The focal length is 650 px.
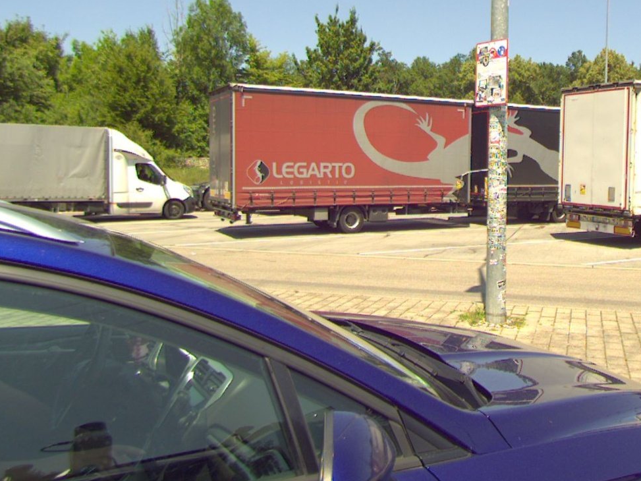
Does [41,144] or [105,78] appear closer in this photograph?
[41,144]

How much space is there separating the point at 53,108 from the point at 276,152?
86.0ft

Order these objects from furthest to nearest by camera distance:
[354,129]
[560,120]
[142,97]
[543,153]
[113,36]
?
1. [113,36]
2. [142,97]
3. [543,153]
4. [354,129]
5. [560,120]

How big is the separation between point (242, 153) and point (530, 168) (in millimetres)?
9875

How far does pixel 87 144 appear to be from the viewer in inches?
908

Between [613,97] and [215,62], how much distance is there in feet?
100

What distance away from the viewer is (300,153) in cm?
1843

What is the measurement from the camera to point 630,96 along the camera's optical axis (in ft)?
48.2

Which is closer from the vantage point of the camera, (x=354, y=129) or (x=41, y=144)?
(x=354, y=129)

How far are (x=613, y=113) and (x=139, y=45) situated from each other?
3040 cm

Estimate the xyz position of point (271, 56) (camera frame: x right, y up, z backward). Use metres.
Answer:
(-3.22, 11.81, -43.58)

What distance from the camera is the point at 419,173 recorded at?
786 inches

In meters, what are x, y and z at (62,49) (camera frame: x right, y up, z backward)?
(-18.26, 13.29, -48.89)

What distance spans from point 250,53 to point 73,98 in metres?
10.7

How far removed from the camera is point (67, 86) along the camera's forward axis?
45.4m

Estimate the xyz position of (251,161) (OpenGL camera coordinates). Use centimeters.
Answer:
(-182, 206, -1790)

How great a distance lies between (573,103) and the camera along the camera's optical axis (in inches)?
643

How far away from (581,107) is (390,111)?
575cm

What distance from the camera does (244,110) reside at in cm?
1768

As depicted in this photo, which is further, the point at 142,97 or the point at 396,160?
the point at 142,97

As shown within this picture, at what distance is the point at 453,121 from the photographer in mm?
20241

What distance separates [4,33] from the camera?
46918 millimetres

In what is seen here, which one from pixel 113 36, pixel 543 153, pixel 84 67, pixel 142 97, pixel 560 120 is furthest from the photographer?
pixel 113 36
